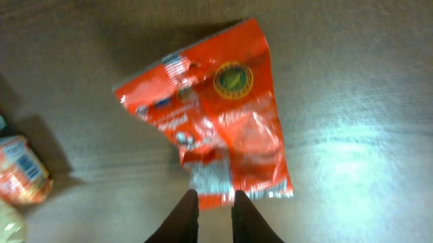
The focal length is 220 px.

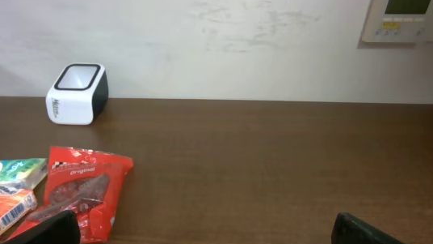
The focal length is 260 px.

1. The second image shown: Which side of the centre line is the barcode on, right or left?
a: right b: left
b
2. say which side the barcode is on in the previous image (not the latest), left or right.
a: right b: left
b
